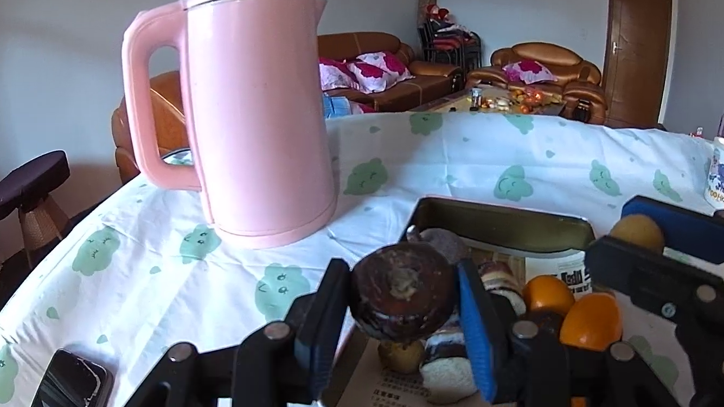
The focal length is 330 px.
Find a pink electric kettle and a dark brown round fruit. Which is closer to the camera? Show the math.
Pink electric kettle: at (246, 42), depth ~ 21.4 cm
Dark brown round fruit: at (403, 286), depth ~ 10.4 cm
Compare the depths: 10.4 < 21.4
Answer: dark brown round fruit
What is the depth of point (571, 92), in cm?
298.9
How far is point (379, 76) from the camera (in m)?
2.71
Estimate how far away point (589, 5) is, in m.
3.24
